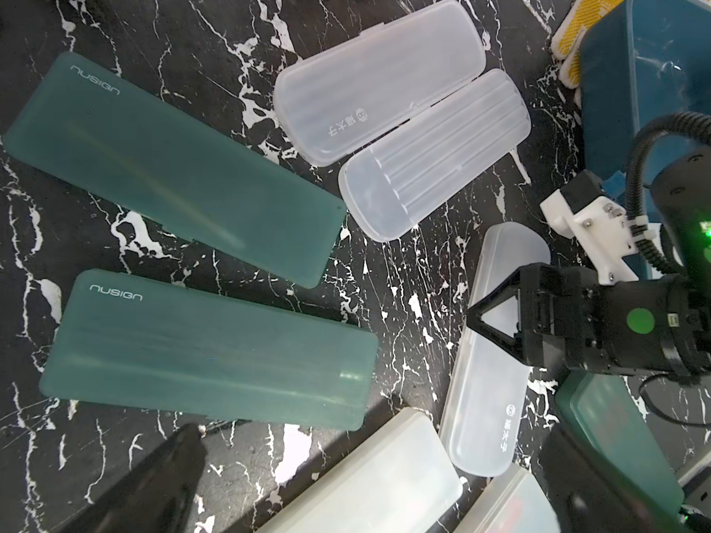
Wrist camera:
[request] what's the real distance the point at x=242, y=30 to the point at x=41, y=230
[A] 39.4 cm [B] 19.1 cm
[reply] B
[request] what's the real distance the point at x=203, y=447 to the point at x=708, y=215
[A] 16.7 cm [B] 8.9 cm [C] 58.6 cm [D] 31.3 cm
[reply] D
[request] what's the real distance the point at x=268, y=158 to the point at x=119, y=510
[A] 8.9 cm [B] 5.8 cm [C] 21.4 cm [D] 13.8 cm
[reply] C
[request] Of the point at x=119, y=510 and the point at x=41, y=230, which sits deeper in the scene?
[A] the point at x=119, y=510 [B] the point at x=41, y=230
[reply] B
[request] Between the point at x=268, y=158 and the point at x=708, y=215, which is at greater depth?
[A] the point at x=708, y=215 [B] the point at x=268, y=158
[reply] B
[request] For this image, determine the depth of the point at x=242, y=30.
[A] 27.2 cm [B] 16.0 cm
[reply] A
